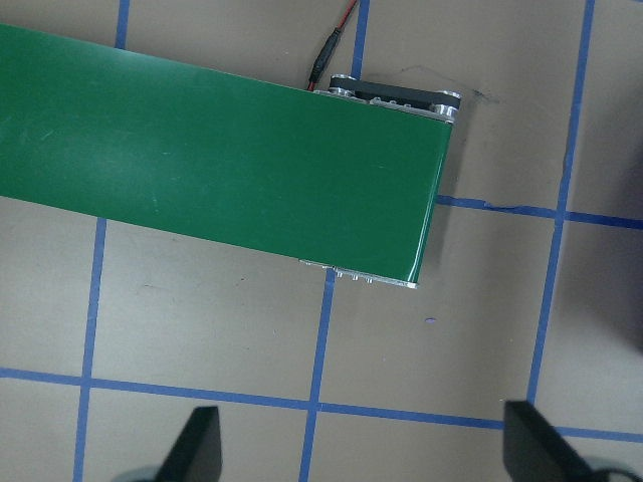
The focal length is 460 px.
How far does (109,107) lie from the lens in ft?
1.352

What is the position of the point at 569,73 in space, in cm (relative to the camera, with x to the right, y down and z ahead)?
(25.8, -17.5, 49.4)

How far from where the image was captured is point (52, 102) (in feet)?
1.344

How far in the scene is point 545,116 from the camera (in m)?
0.497

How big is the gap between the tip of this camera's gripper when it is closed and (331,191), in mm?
284

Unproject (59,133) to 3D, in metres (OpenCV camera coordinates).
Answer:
(-0.238, -0.093, 0.411)

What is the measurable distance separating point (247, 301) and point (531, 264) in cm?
31.2

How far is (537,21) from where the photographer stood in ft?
1.603

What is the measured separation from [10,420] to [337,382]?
1.165ft

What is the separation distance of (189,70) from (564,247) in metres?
0.425

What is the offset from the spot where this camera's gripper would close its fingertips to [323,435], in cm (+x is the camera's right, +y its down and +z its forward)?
(-1.6, 15.8, 35.3)

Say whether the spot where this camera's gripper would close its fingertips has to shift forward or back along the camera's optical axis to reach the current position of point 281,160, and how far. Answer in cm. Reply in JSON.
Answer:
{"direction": "forward", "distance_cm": 26.1}

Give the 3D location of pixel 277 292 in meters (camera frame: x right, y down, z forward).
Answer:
(-0.053, 0.059, 0.499)

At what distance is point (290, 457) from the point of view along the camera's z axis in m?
0.513

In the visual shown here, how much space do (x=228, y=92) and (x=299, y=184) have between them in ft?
0.339

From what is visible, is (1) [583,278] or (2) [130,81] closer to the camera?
(2) [130,81]

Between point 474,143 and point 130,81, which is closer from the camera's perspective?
point 130,81

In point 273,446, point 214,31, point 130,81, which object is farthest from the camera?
point 273,446

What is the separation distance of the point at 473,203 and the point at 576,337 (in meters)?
0.192

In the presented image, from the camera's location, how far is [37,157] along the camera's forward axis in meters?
0.411

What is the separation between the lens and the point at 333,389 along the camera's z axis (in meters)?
0.509

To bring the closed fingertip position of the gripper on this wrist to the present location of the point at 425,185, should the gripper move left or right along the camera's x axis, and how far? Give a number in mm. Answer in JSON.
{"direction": "right", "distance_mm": 79}

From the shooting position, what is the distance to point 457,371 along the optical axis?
1.684ft

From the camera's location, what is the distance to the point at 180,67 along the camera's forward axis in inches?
16.27

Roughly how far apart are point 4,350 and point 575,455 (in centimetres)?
55.9

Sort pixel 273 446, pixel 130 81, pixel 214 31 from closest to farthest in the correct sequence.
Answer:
1. pixel 130 81
2. pixel 214 31
3. pixel 273 446
